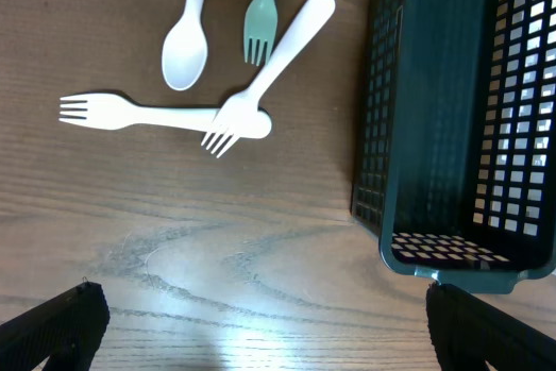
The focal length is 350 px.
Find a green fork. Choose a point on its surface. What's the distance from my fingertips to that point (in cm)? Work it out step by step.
Where the fingertips would meet: pixel (259, 302), depth ≈ 9.5 cm
Green fork: pixel (259, 27), depth ≈ 26.9 cm
Ahead = object depth - fingertip depth = 26.9 - 9.5 = 17.4 cm
Right of the fingertips ≈ -0.1 cm
Down from the fingertips ≈ -15.3 cm
Total distance = √(ahead² + right² + down²) = √(17.4² + (-0.1)² + (-15.3)²) = 23.2 cm
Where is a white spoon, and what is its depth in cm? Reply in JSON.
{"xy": [184, 47], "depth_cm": 25.9}
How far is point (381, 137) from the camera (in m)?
0.237
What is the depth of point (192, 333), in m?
0.285
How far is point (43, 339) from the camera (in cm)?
7.0
